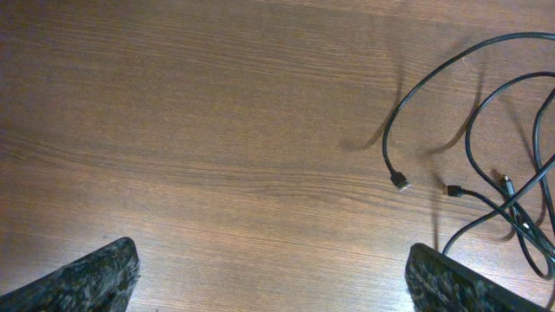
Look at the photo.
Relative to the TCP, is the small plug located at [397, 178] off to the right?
yep
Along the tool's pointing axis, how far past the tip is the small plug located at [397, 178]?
26.0 cm
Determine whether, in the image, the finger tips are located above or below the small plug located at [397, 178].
below
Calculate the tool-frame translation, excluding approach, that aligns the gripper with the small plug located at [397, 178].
right 16.2 cm / down 12.2 cm
